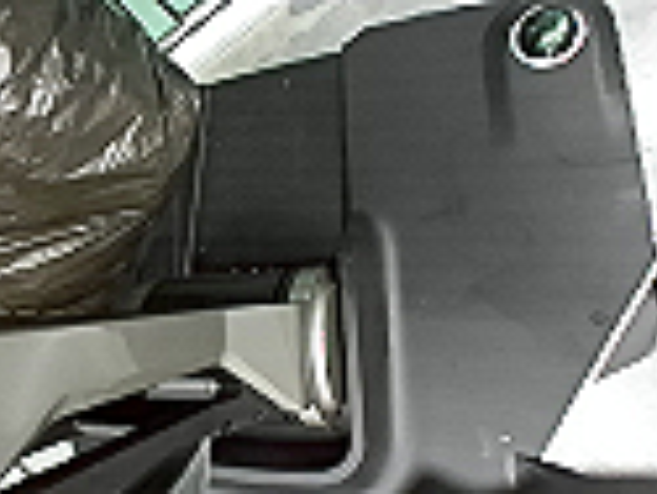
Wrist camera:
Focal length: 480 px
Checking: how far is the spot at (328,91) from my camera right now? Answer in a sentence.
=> The spot at (328,91) appears at a camera distance of 0.49 m.
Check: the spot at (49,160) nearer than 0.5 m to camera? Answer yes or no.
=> yes
